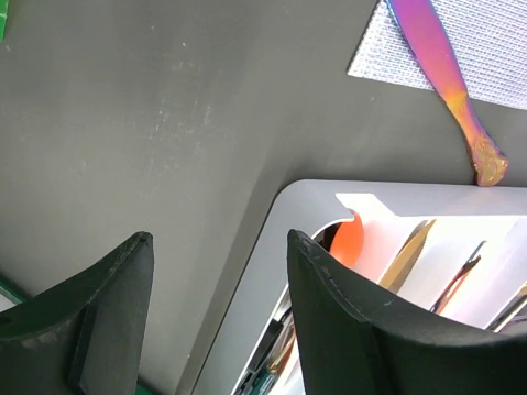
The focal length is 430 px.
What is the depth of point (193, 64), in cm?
18.0
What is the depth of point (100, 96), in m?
0.174
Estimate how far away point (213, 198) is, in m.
0.228
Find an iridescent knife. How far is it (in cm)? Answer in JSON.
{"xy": [414, 13], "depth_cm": 20.2}
